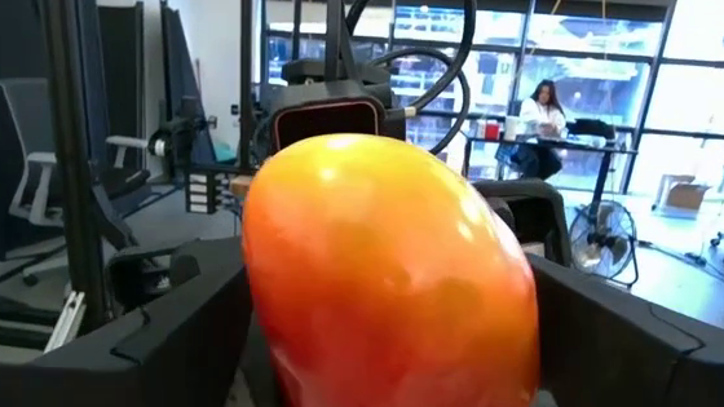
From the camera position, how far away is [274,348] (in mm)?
81

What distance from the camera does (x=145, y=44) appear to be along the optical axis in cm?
341.2

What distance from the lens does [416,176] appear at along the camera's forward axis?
3.06 inches

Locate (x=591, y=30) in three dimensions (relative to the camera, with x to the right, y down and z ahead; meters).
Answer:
(2.262, -1.708, 4.174)

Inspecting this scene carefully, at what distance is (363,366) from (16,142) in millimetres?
2578

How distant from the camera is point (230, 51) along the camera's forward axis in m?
4.316

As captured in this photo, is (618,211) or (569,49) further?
(569,49)

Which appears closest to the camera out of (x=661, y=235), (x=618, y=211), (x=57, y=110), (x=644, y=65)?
(x=57, y=110)

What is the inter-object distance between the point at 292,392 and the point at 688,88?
5296 mm

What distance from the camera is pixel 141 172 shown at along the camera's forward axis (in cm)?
254.3

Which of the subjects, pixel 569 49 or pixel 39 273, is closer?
pixel 39 273

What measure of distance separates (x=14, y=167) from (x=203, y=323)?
2599 millimetres

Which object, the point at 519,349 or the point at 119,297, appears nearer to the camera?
the point at 519,349

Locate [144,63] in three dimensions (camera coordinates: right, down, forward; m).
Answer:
(-1.798, -1.153, 3.401)

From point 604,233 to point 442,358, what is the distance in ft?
10.717

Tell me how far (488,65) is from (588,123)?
114.0 cm

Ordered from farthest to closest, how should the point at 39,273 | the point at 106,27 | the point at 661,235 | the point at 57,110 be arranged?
the point at 661,235, the point at 106,27, the point at 39,273, the point at 57,110

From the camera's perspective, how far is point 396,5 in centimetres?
442.2

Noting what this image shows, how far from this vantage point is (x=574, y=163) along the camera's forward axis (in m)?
4.080

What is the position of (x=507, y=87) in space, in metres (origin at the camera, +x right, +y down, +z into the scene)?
(1.509, -1.209, 4.399)

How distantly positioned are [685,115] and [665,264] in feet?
5.938

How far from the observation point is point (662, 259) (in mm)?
3393

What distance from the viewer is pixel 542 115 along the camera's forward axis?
4090 millimetres
